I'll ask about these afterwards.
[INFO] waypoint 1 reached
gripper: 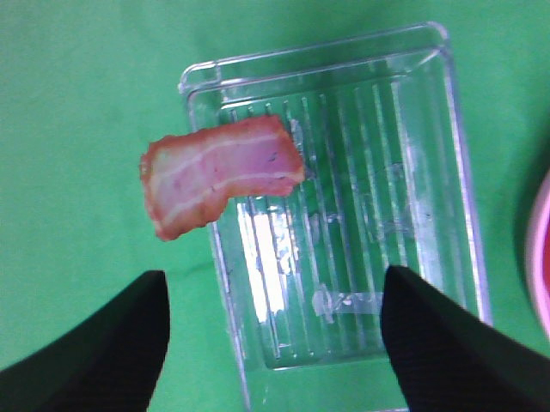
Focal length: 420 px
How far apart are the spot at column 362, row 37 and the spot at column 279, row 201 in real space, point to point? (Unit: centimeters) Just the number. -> 10.5
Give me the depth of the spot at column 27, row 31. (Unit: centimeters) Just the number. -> 24.9
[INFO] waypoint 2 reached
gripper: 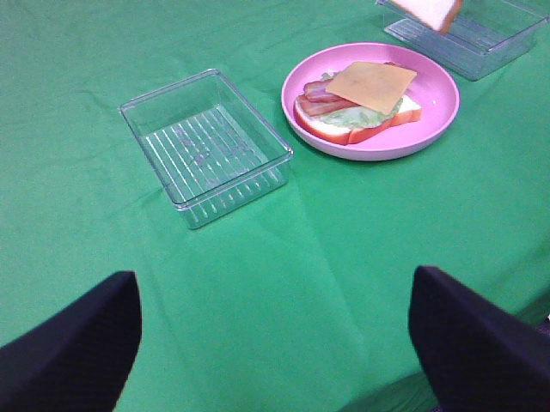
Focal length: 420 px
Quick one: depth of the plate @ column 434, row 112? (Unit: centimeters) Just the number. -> 51.8
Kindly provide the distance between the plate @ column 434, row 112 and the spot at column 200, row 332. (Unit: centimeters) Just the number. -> 37.0
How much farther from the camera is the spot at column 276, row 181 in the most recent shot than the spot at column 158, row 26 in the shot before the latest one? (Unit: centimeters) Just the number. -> 21.1
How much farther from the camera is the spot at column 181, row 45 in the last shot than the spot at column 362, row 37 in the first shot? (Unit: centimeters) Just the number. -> 43.8
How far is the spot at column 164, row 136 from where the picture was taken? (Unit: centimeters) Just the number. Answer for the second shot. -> 53.6
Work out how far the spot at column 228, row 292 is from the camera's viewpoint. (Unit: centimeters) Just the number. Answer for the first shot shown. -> 26.5
